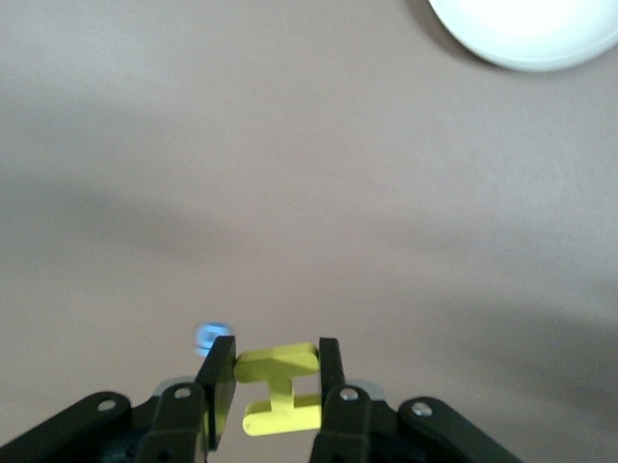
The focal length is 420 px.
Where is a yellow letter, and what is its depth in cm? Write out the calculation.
Location: (278, 384)
Endpoints: (274, 347), (284, 431)
Span in the image = √((284 - 274)² + (431 - 347)²) = 85 px
Real span ≈ 2.9 cm
Distance = focal length · real span / span in the image = 420 · 2.9 / 85 = 14.3 cm
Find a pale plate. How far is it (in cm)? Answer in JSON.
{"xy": [536, 6], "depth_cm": 31.8}
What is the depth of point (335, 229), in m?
0.37
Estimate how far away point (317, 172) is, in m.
0.36
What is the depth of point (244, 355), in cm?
14.8
